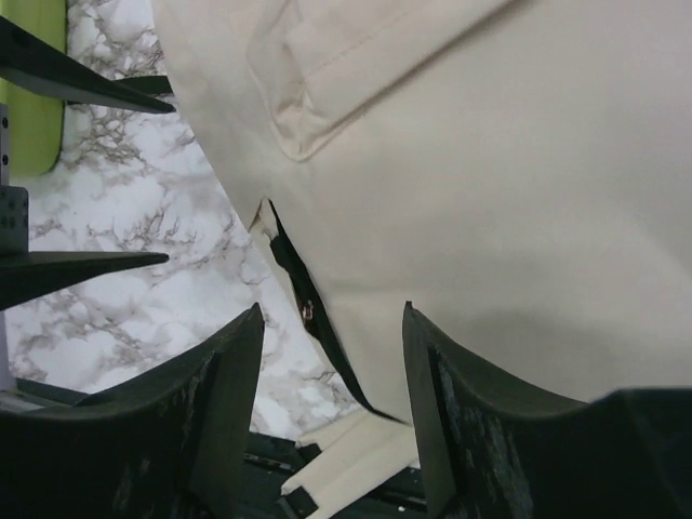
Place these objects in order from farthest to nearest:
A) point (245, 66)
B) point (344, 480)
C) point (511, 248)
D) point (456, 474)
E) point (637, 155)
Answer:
1. point (344, 480)
2. point (245, 66)
3. point (511, 248)
4. point (637, 155)
5. point (456, 474)

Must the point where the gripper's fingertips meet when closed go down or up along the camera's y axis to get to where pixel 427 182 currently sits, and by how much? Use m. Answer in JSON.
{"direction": "up", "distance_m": 0.056}

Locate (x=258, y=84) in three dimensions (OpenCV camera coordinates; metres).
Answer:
(-0.054, -0.106, 0.254)

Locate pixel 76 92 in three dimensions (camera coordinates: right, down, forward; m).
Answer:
(-0.139, -0.086, 0.213)

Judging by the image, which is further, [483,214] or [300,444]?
[300,444]

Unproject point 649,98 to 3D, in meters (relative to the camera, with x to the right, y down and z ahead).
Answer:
(0.105, -0.057, 0.147)

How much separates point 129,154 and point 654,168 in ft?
1.652

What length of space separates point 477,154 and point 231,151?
16.6 centimetres

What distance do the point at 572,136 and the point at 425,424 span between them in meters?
0.124

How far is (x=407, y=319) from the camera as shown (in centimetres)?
13.3

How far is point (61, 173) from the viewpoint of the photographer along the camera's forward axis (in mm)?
560

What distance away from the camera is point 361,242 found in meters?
0.219

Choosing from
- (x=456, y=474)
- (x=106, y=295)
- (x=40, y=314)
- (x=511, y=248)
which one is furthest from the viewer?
(x=40, y=314)

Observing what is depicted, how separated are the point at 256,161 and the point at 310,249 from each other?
0.065m

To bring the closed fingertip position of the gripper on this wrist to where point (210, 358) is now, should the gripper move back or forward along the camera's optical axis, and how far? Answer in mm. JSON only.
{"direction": "back", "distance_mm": 51}

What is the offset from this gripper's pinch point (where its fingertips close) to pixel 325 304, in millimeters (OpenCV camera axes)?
(-7, 5, 94)

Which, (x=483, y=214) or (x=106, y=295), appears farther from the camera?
(x=106, y=295)

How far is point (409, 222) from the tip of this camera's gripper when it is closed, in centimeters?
7.4

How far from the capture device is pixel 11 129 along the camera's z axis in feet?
1.588

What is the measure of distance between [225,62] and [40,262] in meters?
0.160

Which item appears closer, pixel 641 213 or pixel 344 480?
pixel 641 213

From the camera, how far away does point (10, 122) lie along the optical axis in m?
0.482

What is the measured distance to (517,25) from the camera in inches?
6.55

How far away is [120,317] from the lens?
1.685ft

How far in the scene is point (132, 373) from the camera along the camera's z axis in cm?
51.0

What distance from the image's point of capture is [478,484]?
66 millimetres

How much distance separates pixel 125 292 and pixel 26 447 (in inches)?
20.33
